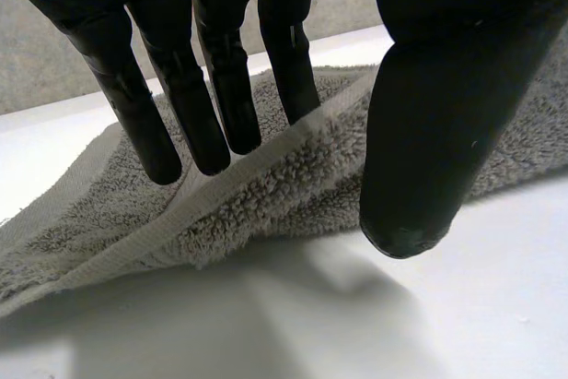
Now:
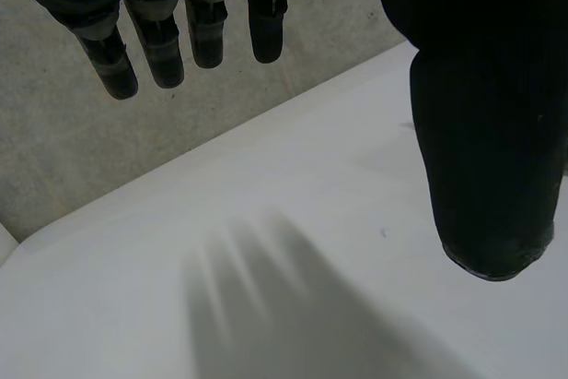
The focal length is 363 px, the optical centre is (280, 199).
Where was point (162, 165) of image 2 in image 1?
[44, 105]
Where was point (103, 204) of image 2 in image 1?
out of view
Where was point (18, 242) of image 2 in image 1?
out of view
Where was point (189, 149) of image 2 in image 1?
[82, 94]
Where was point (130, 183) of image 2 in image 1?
out of view
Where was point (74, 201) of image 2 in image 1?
out of view
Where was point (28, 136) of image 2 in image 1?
out of view
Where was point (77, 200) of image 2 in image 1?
out of view
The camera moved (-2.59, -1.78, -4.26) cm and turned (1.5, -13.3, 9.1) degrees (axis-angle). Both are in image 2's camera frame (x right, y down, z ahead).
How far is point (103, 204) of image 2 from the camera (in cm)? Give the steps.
Same point in image 1: out of view, so can't triangulate
Depth ≈ 60.5 cm
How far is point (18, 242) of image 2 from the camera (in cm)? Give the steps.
Same point in image 1: out of view, so can't triangulate
Depth ≈ 63.3 cm
